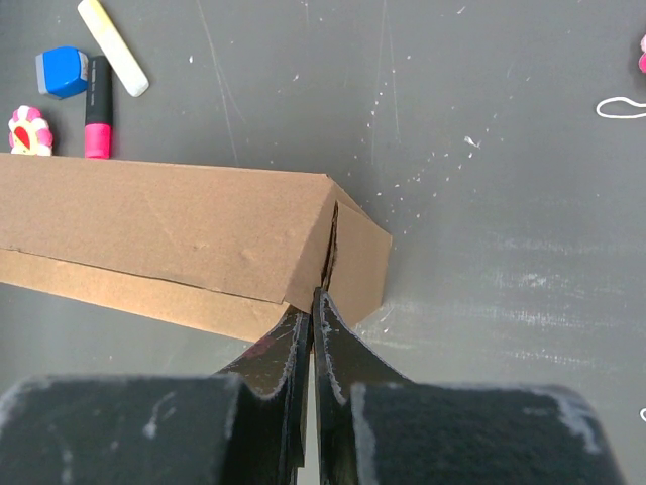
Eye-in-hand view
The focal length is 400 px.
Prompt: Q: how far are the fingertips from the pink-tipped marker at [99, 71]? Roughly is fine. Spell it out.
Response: Thirty-nine centimetres.

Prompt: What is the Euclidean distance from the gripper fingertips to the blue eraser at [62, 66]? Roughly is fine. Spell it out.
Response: Forty-two centimetres.

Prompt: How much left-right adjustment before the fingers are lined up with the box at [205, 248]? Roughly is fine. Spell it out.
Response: Left: four centimetres.

